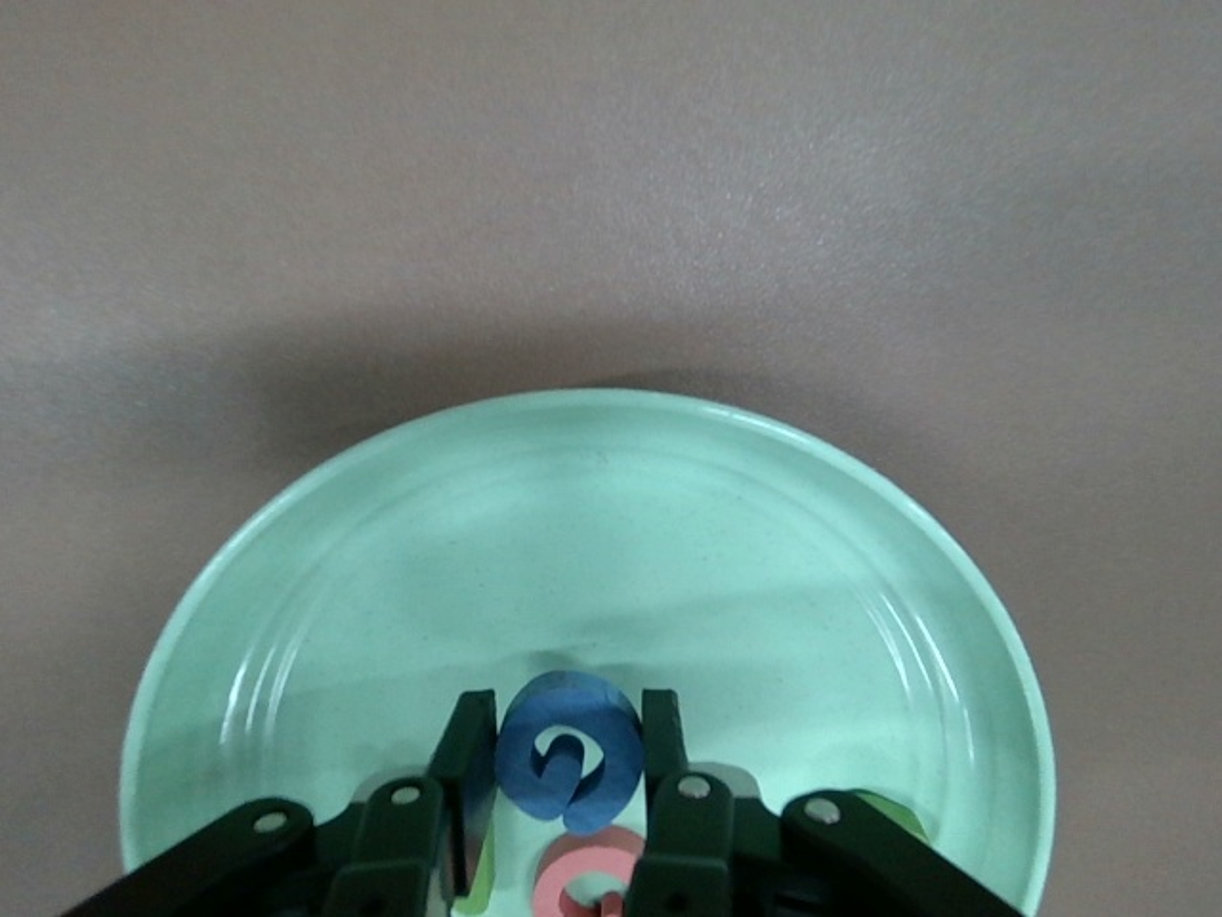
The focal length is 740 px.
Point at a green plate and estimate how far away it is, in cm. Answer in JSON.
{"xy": [642, 539], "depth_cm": 16.6}
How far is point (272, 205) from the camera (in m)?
0.154
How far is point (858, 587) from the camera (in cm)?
16.6
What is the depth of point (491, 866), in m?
0.180
